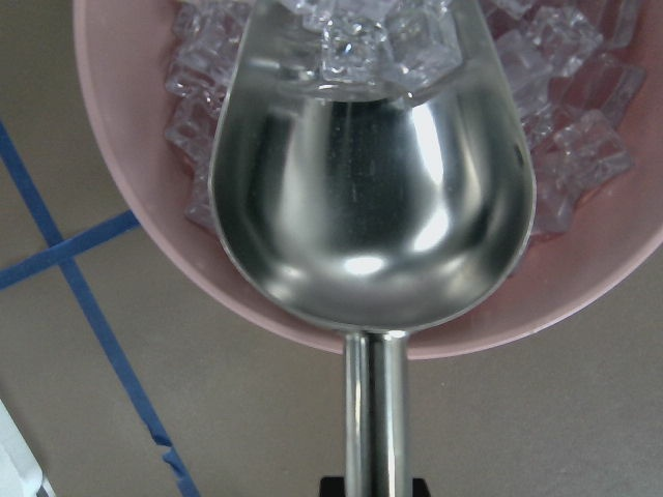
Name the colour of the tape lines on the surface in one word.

Blue

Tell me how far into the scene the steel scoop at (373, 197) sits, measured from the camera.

15.3 cm

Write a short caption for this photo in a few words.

Metal scoop with clear cubes over a pink bowl

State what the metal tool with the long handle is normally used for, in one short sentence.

It is used for scooping up and moving loose items such as ice.

